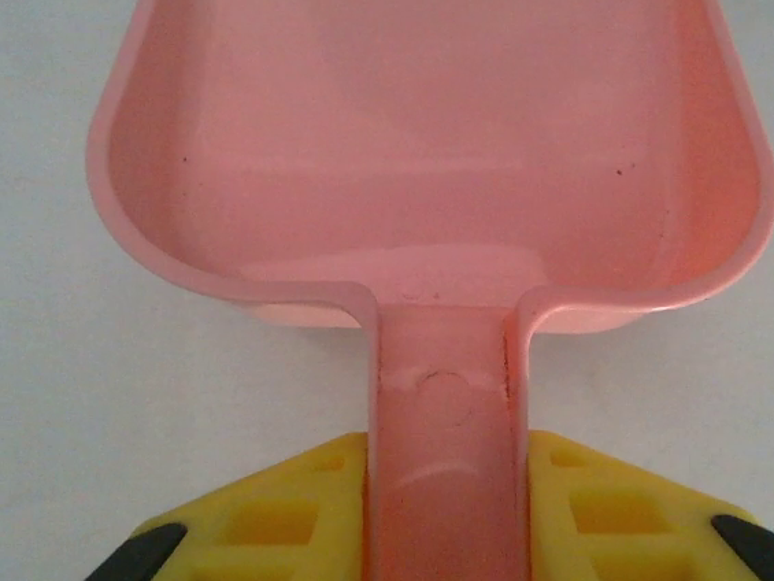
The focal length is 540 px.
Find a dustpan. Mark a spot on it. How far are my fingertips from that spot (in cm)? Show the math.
Where the fingertips would meet: pixel (448, 462), depth ≈ 9.4 cm
Dustpan: pixel (425, 141), depth ≈ 14.0 cm
Ahead = object depth − fingertip depth = 14.0 − 9.4 = 4.6 cm
Right of the fingertips ≈ -0.5 cm
Down from the fingertips ≈ -6.6 cm
Total distance = √(ahead² + right² + down²) = √(4.6² + (-0.5)² + (-6.6)²) = 8.1 cm
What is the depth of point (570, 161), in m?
0.14
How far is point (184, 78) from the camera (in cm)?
13.4
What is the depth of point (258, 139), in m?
0.14
